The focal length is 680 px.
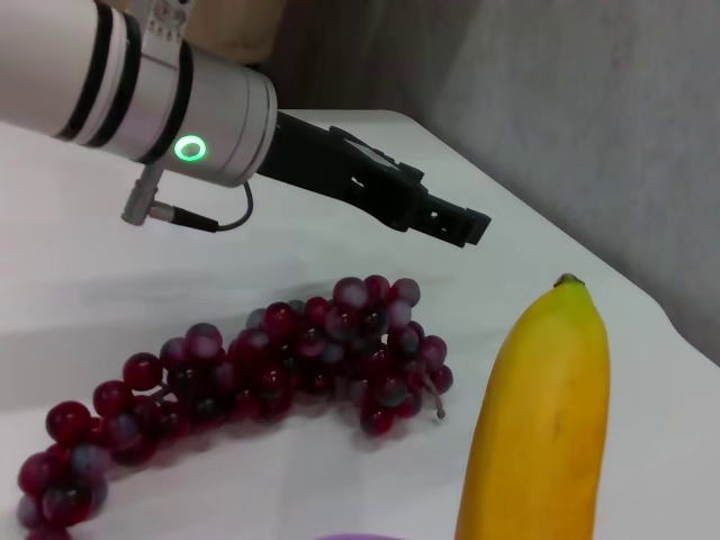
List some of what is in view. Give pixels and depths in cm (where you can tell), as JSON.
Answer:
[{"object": "banana", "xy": [540, 417]}, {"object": "grape", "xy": [249, 377], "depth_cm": 36.4}]

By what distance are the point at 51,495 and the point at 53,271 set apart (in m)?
0.196

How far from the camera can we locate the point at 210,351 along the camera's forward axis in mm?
352

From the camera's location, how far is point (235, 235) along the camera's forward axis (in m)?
0.534

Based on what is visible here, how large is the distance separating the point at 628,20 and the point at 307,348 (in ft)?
1.405

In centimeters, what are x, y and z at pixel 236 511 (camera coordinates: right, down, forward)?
(-6.3, 11.5, 32.9)

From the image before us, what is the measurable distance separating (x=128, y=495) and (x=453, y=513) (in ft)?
0.538

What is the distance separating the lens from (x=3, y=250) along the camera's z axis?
1.476ft

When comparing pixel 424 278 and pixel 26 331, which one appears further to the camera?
pixel 424 278

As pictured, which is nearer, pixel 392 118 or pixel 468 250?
pixel 468 250

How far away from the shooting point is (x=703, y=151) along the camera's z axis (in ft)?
1.820

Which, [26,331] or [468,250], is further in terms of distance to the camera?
[468,250]

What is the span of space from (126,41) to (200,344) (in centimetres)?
15.2

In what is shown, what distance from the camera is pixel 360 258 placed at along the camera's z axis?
0.553 m

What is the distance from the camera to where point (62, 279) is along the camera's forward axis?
0.439 metres

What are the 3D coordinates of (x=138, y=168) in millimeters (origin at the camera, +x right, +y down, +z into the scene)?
(-195, -88, 585)

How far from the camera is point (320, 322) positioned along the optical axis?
0.379 meters

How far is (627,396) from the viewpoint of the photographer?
0.484 metres
